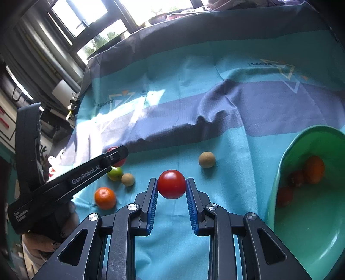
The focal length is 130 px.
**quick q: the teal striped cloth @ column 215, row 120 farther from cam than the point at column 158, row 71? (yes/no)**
No

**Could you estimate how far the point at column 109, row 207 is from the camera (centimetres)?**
21.7 centimetres

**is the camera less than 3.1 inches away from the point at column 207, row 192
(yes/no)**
No

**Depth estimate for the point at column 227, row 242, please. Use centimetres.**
4.9 centimetres

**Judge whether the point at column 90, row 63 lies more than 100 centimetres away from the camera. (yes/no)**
No

